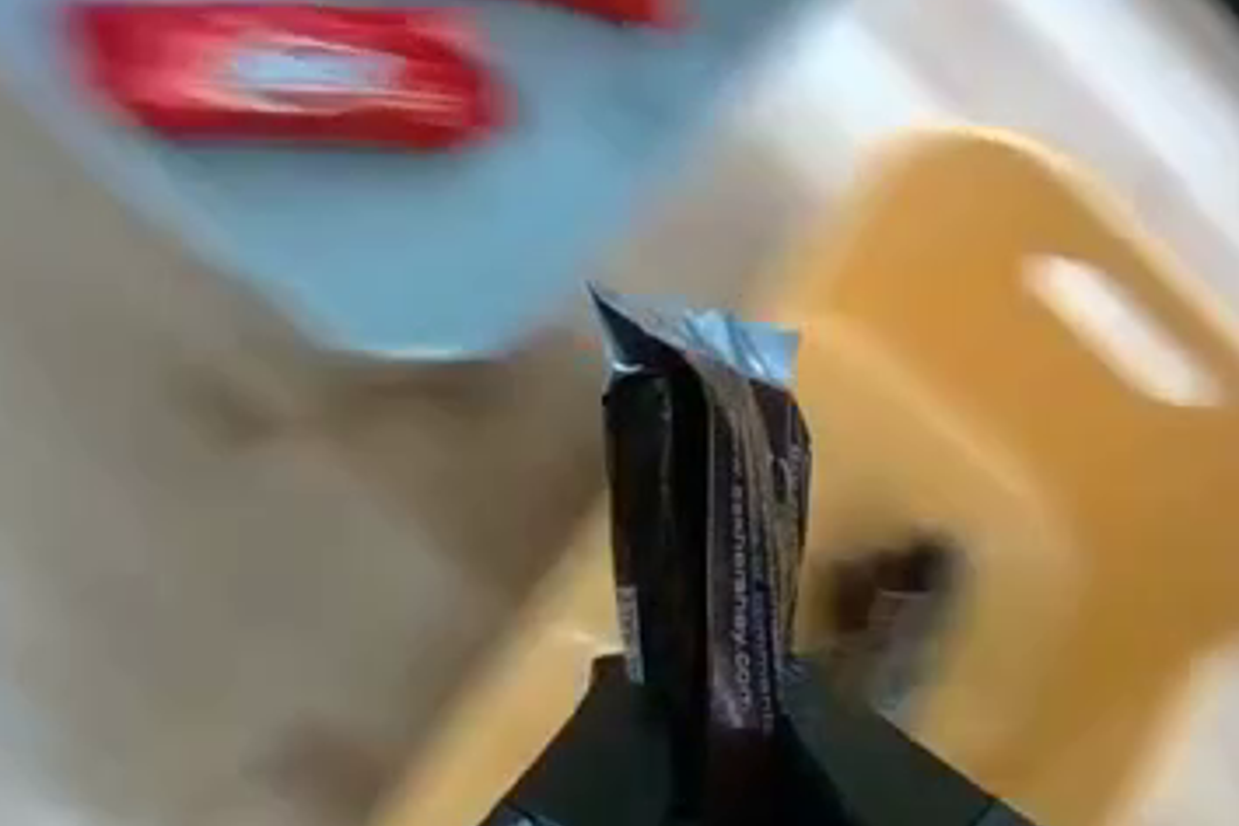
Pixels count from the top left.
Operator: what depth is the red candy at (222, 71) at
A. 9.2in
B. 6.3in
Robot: A
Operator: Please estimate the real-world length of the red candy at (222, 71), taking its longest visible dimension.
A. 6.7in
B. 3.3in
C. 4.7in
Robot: B
